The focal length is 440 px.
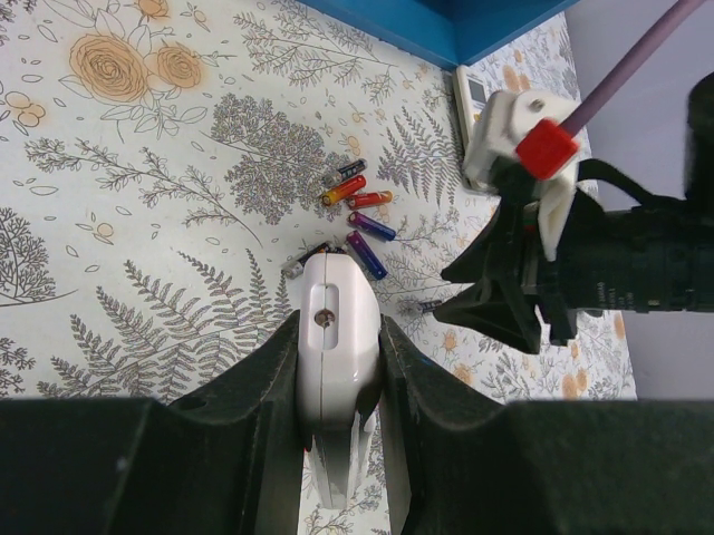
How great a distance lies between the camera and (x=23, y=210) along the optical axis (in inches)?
8.04

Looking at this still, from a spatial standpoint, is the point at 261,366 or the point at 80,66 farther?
the point at 80,66

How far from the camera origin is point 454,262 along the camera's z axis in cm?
33.6

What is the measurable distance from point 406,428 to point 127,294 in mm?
202

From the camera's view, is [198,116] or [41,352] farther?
[198,116]

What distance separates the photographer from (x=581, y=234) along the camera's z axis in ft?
0.775

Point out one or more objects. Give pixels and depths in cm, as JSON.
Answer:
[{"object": "remote control", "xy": [335, 385], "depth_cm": 10.0}]

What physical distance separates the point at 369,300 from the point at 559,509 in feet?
0.291

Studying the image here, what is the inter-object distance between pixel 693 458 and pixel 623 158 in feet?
2.790

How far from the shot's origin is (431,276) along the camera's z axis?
39.3 cm

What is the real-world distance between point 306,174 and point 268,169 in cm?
3.2

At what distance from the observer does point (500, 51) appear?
564 millimetres

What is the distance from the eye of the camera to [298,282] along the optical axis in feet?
0.981

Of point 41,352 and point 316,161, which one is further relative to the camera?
point 316,161

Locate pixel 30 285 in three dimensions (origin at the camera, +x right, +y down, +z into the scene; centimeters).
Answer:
(-14.8, 0.7, 20.1)

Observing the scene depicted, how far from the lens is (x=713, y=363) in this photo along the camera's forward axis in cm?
65.0

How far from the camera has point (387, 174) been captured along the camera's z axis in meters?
0.377

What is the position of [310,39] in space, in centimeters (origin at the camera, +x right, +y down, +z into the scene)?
(-3.0, -18.4, 34.5)
